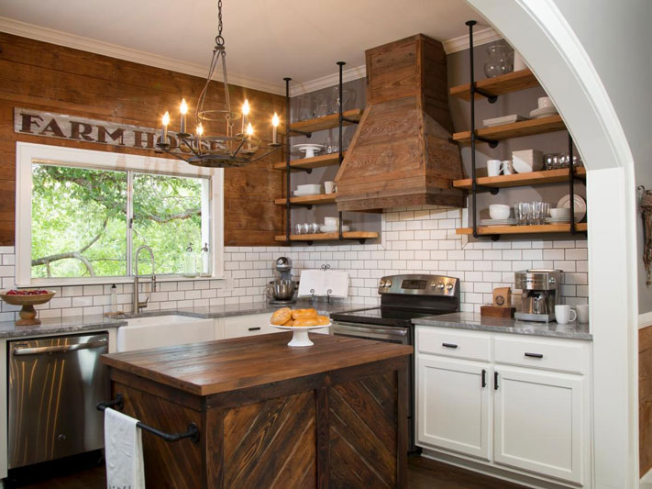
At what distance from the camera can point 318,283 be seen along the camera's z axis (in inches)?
213

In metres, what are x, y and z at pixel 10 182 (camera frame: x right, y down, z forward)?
(-2.17, -0.43, 4.11)

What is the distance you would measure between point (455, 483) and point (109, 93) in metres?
3.75

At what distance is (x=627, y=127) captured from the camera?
3133mm

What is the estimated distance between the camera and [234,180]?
17.8ft

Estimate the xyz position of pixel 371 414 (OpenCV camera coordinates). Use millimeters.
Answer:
(208, 768, 2666)

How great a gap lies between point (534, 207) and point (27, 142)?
11.5 ft

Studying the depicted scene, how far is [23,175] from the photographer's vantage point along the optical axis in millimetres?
4163

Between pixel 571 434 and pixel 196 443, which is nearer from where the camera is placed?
pixel 196 443

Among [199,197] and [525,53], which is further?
[199,197]

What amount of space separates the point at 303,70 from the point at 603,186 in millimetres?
3020

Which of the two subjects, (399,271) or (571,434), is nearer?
(571,434)

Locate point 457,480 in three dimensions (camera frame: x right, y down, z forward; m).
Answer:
(0.81, 1.46, 3.63)

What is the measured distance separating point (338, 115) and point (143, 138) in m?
1.64

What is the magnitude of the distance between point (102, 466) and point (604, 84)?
3.78m

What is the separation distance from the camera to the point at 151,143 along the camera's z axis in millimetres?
4863

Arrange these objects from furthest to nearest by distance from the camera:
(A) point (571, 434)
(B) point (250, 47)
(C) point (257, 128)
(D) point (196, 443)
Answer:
(C) point (257, 128) > (B) point (250, 47) > (A) point (571, 434) > (D) point (196, 443)

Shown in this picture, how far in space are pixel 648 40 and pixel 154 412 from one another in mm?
3495

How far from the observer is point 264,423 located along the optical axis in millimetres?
2267

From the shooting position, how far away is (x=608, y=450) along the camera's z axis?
306 cm

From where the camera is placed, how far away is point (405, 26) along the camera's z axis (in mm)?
4266

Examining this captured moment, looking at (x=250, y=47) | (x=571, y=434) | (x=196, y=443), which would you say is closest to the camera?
(x=196, y=443)

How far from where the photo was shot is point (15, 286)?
411cm
